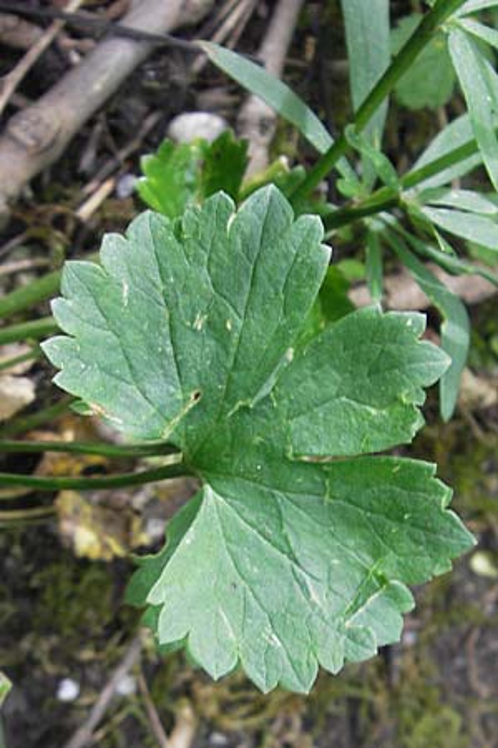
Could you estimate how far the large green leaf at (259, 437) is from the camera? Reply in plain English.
The depth is 7.6 inches.
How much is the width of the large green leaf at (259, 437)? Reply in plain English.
About 2.3 inches, judging by the image.
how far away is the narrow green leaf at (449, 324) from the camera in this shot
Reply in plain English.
8.7 inches, roughly.
